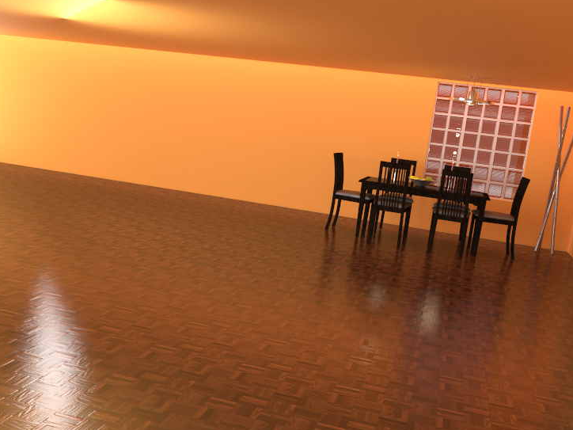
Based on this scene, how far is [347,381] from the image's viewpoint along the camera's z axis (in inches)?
122

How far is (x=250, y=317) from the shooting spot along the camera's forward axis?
3.83 metres

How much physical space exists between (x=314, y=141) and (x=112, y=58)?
9.51ft

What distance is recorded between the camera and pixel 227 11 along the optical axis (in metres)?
4.41

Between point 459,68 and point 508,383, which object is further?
point 459,68

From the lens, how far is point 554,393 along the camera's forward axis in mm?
3316

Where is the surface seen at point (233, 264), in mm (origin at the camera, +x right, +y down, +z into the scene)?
(-385, 358, 5114)

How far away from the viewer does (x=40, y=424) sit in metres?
2.29

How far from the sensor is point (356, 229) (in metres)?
7.14

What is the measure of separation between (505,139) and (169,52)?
422 centimetres

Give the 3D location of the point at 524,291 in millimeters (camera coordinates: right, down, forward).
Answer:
(1824, 590, 5525)

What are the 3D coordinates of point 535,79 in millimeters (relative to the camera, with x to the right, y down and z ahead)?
(2271, -1239, 6550)

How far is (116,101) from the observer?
911 cm

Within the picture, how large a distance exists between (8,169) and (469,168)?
18.8 ft

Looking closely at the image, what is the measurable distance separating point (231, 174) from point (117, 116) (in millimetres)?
1749

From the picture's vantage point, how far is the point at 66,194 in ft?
24.4

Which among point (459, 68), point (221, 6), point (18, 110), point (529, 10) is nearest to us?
point (529, 10)

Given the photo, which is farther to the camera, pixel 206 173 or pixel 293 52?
pixel 206 173

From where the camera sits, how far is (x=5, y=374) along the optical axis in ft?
8.64

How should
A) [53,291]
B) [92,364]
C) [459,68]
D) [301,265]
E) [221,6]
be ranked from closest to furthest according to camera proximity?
1. [92,364]
2. [53,291]
3. [221,6]
4. [301,265]
5. [459,68]

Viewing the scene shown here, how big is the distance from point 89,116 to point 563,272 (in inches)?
239

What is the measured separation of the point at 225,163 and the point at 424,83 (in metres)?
2.61

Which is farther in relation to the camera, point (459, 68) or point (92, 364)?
point (459, 68)
